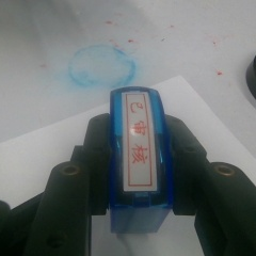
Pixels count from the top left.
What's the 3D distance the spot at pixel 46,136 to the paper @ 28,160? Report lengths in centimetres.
1.8 centimetres
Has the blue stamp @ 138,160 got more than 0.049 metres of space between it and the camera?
yep
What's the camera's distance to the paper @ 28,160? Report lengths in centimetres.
Depth: 12.6 centimetres.
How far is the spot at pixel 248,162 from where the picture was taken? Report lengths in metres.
Looks like 0.135 metres.
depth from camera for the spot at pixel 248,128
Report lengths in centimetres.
About 14.8 centimetres from the camera.
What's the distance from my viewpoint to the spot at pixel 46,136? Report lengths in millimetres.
Close to 135 millimetres.
